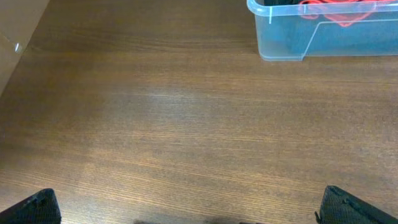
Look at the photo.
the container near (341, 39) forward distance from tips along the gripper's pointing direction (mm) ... 339
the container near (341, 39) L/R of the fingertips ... right
